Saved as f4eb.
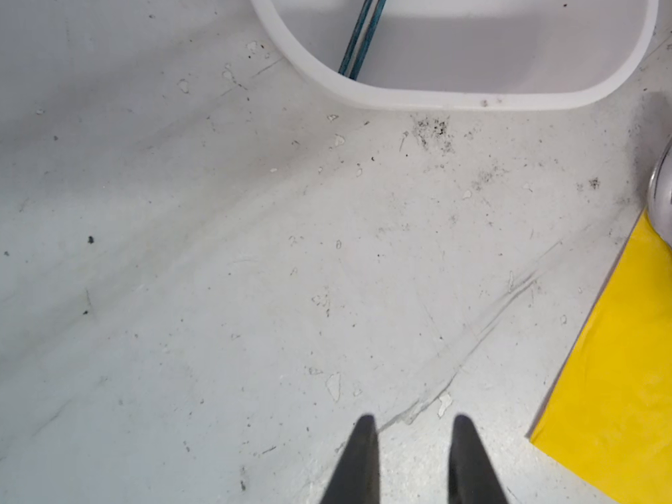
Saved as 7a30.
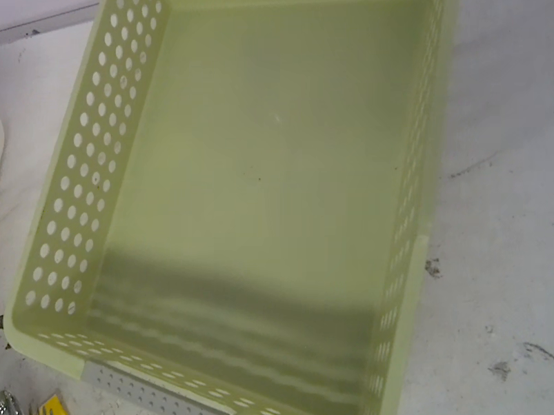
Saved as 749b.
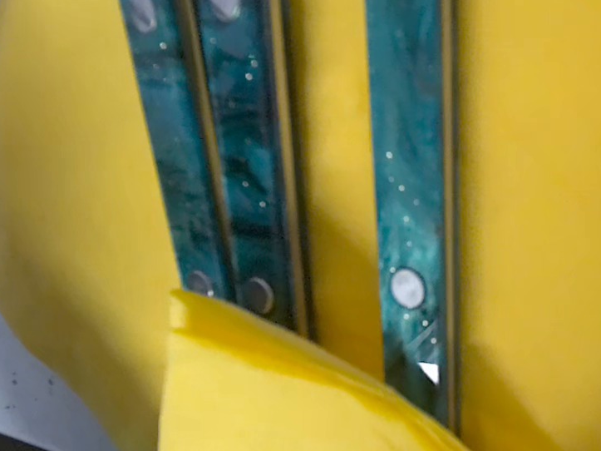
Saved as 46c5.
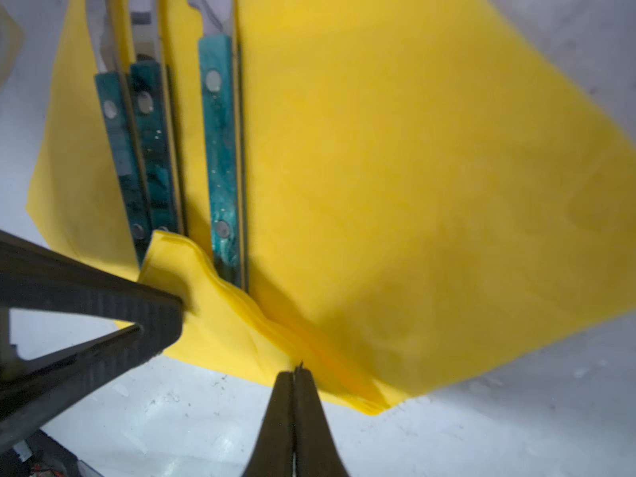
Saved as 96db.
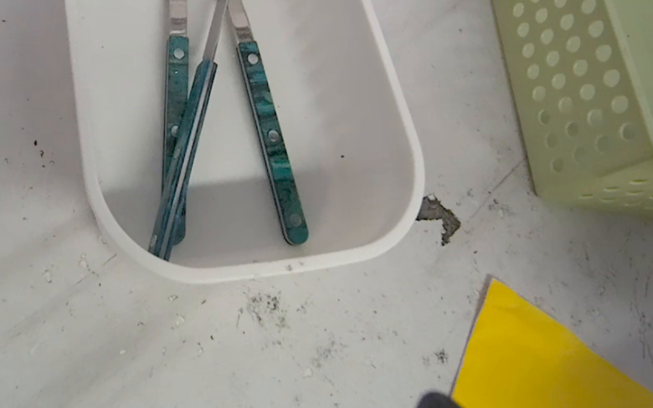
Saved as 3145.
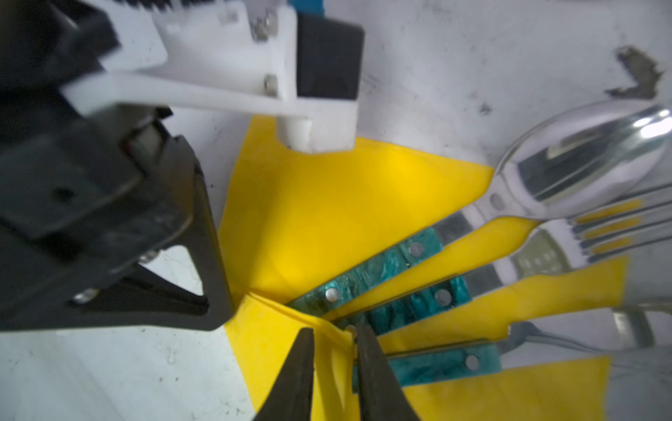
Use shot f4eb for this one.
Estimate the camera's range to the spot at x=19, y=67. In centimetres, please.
It's roughly 19.8 cm from the lens.

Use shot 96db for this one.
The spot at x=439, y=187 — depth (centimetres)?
38.5 cm, roughly.

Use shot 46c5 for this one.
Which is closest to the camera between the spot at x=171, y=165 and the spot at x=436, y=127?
The spot at x=436, y=127 is nearer the lens.

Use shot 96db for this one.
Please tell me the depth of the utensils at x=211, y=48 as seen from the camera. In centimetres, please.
It's roughly 33.4 cm from the lens.

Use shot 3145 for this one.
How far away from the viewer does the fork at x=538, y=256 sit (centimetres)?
The camera is 11.0 cm from the fork at x=538, y=256.

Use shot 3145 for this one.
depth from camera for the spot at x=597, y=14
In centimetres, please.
That's 12.4 cm.

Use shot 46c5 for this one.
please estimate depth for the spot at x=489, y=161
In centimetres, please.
It's 7.1 cm away.

